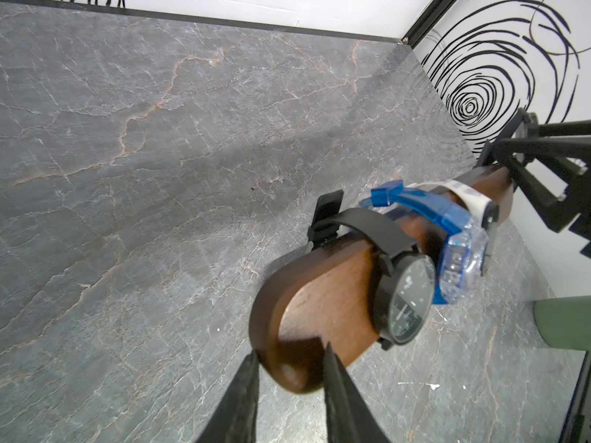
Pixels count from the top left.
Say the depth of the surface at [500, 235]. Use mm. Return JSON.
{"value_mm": 492}
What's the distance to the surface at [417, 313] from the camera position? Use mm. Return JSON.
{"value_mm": 115}
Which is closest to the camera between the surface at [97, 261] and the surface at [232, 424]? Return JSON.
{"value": "surface at [232, 424]"}
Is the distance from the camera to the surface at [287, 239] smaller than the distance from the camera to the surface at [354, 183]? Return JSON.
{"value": true}
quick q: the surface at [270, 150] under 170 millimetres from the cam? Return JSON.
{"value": false}
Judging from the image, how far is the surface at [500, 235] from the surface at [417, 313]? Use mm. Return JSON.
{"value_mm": 510}
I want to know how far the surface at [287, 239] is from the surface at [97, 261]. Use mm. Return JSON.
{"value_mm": 171}
